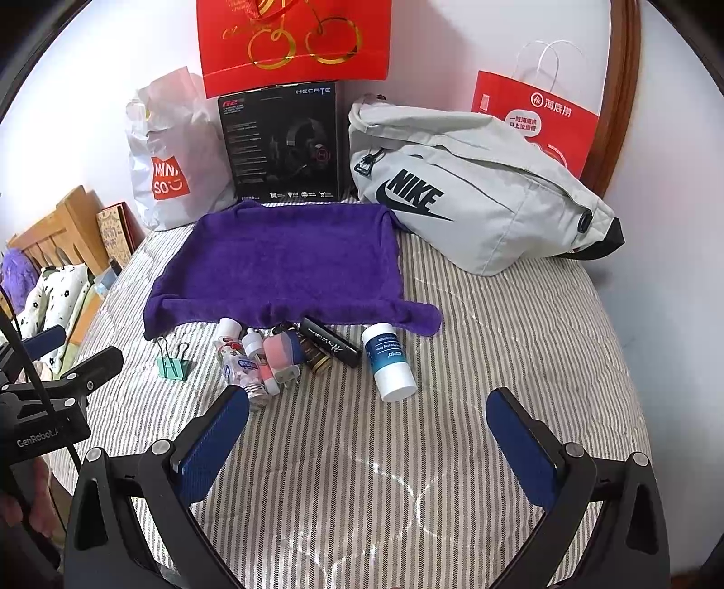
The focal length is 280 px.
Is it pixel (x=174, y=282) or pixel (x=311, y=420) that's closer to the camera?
pixel (x=311, y=420)

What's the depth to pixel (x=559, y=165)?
0.256 m

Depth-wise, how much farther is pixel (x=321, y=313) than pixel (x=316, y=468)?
0.086 m

